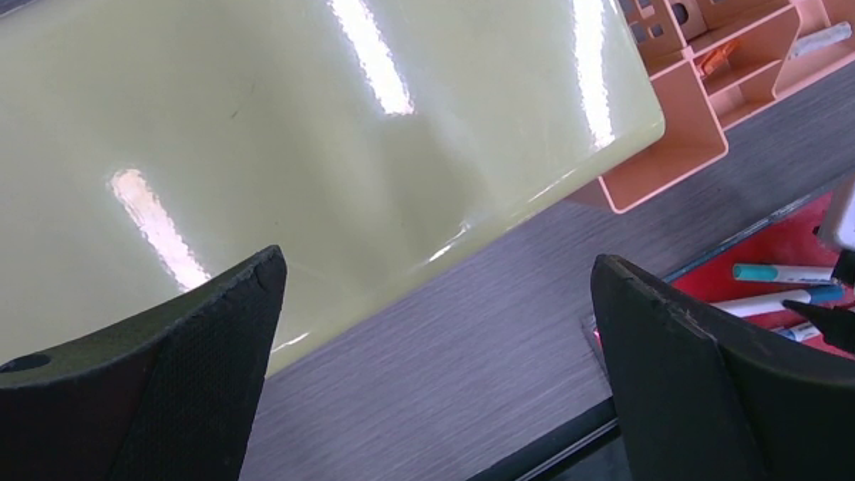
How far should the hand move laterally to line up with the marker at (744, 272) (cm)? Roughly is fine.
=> It's 22 centimeters right.
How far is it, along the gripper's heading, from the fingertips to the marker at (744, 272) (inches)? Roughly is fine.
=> 5 inches ahead.
